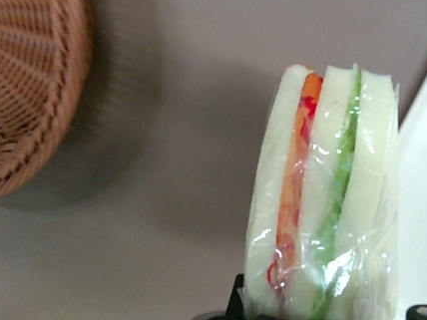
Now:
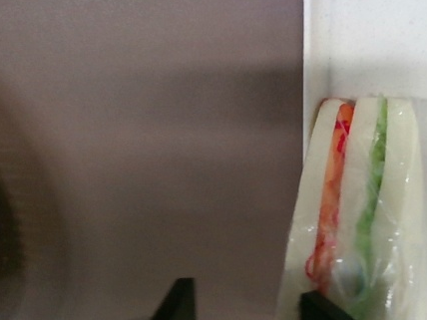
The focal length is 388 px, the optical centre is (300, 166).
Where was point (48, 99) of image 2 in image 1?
[203, 20]
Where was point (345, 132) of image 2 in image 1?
moved
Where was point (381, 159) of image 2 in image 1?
moved
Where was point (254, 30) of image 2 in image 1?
[398, 47]
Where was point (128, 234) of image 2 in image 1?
[211, 150]
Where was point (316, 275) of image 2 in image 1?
moved
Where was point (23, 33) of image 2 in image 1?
out of view
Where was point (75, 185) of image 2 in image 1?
[185, 95]
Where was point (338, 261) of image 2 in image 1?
moved
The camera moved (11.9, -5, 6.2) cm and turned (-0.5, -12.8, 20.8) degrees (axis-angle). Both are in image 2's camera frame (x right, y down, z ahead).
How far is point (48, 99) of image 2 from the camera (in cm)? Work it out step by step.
Match in image 1: (203, 20)
Lens distortion: small
With the camera's turn undone = (203, 20) rotated by (0.5, 12.8, -20.8) degrees = (246, 50)
Shift in x = 246 - 48 = 198 px
Pixels from centre = 246 - 300 = -54 px
Depth = (focal length * move right - pixels from centre * move ahead) / shift = (388 * 11.9 - (-54) * 6.2) / 198 = (4617.2 - (-334.8)) / 198 = 4952 / 198 = 25.0 cm
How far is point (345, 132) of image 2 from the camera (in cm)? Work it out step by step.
Match in image 1: it moved, so can't triangulate
Depth: about 16.9 cm
